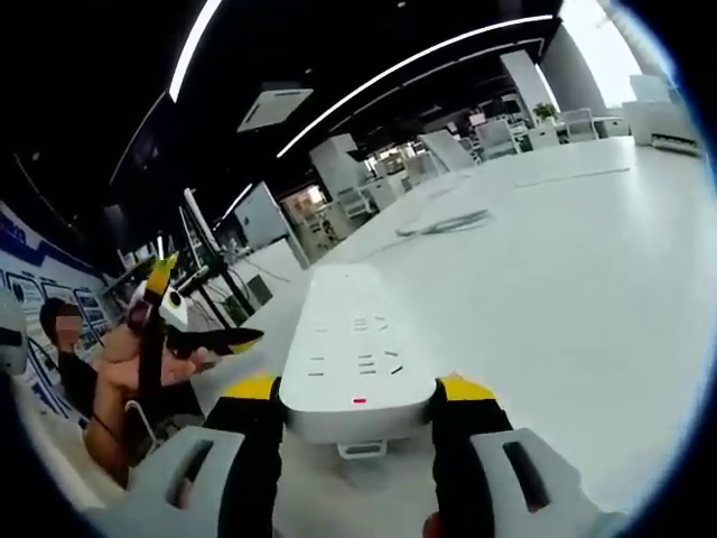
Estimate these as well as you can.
Would you say the spot at pixel [428, 321] or the spot at pixel [348, 146] is farther from the camera? Reply in plain English.
Of the two, the spot at pixel [428, 321] and the spot at pixel [348, 146], the farther is the spot at pixel [348, 146].
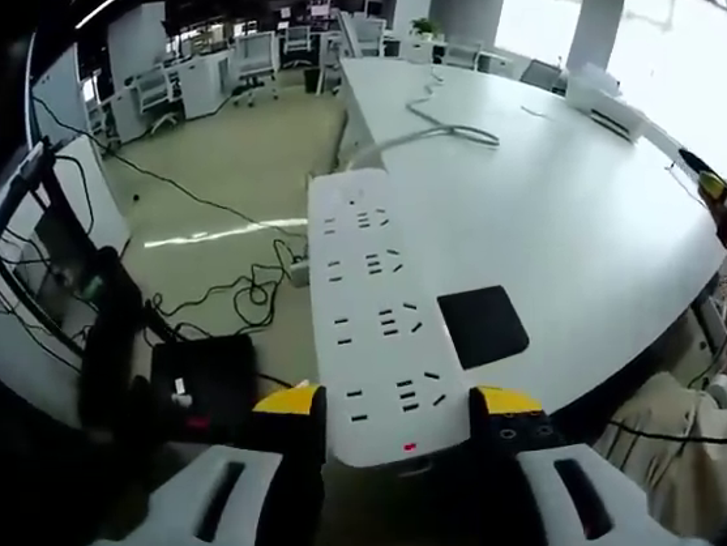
Would you say the spot at pixel [313, 101] or the floor at pixel [225, 184] is farther from the camera? Reply in plain English.
Of the two, the spot at pixel [313, 101] and the floor at pixel [225, 184], the farther is the spot at pixel [313, 101].
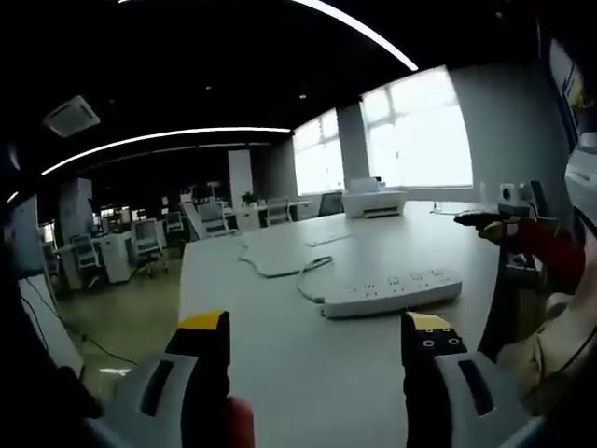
Would you say the smooth white table at pixel [308, 373] or the long white plastic power strip at pixel [391, 293] is farther from the camera? Reply in plain English.
Of the two, the smooth white table at pixel [308, 373] and the long white plastic power strip at pixel [391, 293], the farther is the long white plastic power strip.
